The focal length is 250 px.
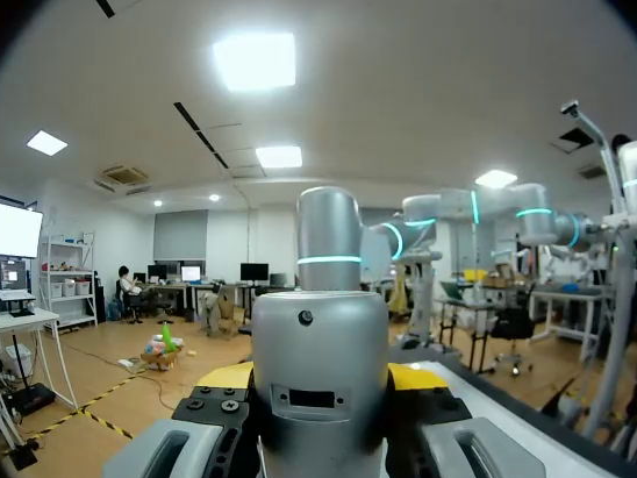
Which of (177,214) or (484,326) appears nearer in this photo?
(484,326)

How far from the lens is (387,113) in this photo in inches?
89.20

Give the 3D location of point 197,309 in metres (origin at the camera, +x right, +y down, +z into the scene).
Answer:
(-2.577, 1.445, 4.592)

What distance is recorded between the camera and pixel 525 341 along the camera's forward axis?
2.285m

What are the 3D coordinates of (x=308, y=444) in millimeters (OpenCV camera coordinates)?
(-4, 69, 61)

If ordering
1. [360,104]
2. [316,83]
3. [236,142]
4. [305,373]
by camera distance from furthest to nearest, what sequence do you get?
[236,142] → [360,104] → [316,83] → [305,373]

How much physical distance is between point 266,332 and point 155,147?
345.2cm

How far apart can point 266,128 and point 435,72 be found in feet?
6.067

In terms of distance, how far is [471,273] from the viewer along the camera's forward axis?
169.08 inches

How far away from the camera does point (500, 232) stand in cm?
455.5

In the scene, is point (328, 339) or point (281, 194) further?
point (281, 194)

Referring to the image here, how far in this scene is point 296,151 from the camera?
3.153m

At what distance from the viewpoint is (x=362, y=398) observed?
66mm

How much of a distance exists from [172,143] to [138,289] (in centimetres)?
334.8

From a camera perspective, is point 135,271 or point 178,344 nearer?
point 178,344

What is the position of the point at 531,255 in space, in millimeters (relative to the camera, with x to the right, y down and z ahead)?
(4697, 237, 3920)

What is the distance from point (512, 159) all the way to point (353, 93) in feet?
8.758

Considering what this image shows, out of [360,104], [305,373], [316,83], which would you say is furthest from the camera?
[360,104]

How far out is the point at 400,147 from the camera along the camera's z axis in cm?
293.6

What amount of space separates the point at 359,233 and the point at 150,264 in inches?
243.43

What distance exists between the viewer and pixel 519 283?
3098mm

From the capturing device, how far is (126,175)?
3.032 meters

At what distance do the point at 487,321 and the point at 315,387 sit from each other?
246.9 cm
